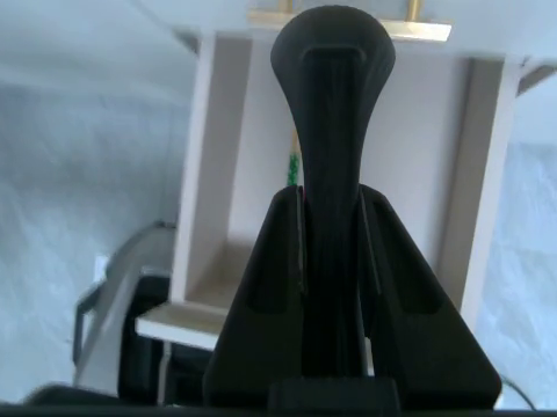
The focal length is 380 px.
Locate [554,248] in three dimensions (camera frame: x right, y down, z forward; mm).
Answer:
(614, 90, 808)

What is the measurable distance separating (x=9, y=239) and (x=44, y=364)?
0.379m

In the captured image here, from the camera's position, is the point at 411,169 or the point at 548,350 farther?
the point at 548,350

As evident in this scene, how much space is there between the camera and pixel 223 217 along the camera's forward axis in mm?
559

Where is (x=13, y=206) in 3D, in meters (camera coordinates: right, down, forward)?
(-0.734, -0.005, 1.093)

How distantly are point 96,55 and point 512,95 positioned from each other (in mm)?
492

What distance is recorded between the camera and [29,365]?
1157 mm

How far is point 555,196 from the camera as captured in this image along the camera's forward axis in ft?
2.615

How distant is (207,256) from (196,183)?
11.9cm

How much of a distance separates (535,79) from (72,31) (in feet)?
1.592

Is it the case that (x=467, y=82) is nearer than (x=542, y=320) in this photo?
Yes

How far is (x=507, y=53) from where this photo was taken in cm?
32.3

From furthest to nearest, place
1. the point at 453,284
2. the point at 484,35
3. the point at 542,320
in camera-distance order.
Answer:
1. the point at 542,320
2. the point at 453,284
3. the point at 484,35

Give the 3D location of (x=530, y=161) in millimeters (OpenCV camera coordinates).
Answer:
(555, -103, 801)

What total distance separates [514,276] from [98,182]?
1.050m

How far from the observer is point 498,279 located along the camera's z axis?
83.7cm

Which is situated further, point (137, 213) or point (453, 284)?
point (137, 213)

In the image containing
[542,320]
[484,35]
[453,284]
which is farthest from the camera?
[542,320]

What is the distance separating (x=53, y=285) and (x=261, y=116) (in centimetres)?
87.8

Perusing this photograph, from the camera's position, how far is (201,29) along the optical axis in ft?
1.155

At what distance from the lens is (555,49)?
0.295 meters

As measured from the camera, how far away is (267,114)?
0.566 metres

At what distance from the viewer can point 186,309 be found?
0.466m
